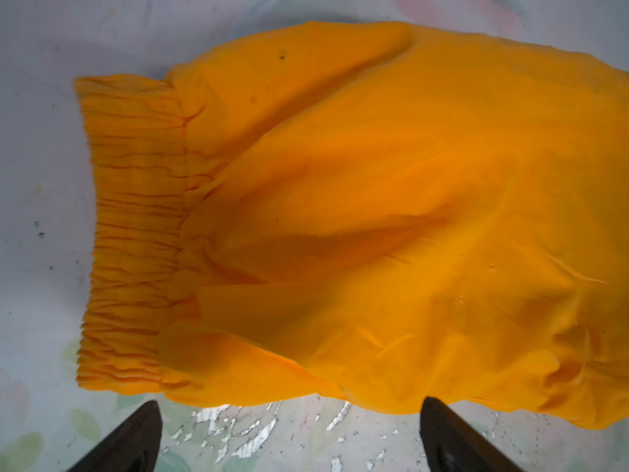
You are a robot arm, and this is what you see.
The scene depth at the surface at column 576, row 332 is 25 centimeters.
Depth comparison of the surface at column 322, row 242 and the surface at column 520, row 272: the farther is the surface at column 520, row 272.
Of the surface at column 320, row 418 and the surface at column 499, row 342, the one farther from the camera is the surface at column 499, row 342.
The distance from the surface at column 62, row 432 to the surface at column 322, row 242 is 20 centimeters.
The camera is separated from the surface at column 47, row 388 by 14 centimeters.
From the look of it, the surface at column 62, row 432 is 14 centimeters from the camera.
